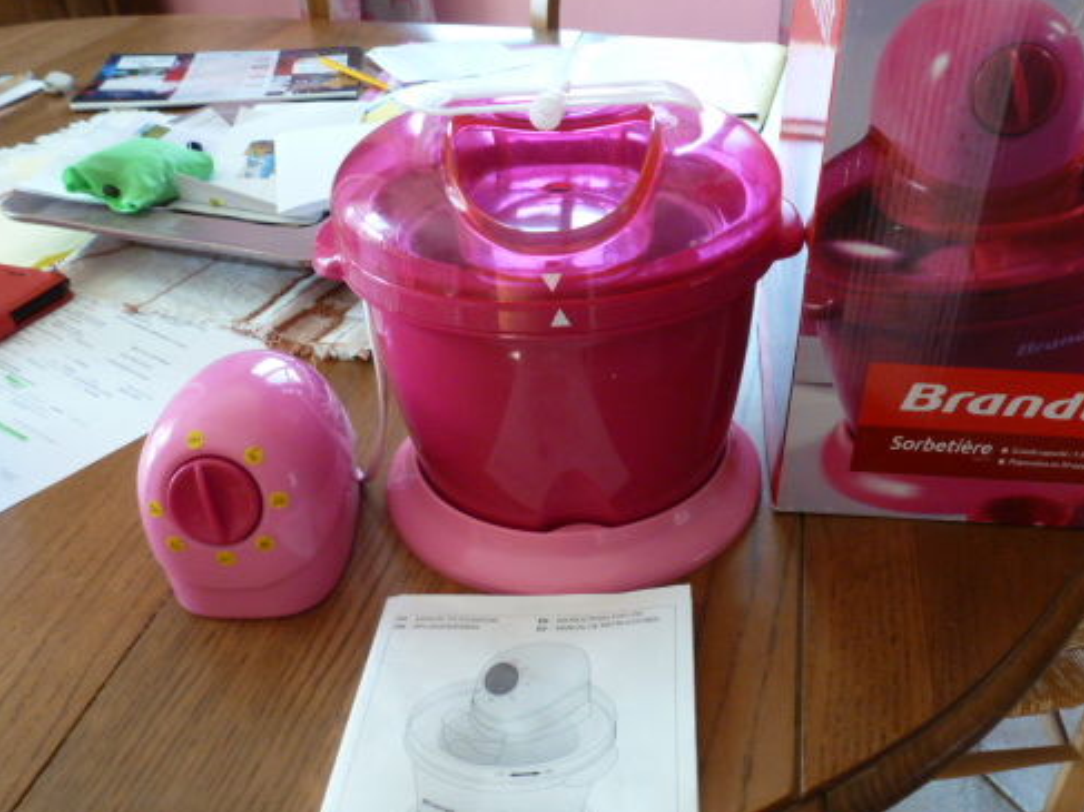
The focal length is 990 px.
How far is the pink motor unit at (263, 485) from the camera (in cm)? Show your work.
Edge pixels: (250, 350), (250, 620)
Actual size ≈ 13.4 cm
Size in pixels = 620 - 350 = 270 px
Distance = focal length · actual size / size in pixels = 990 · 13.4 / 270 = 49.1 cm
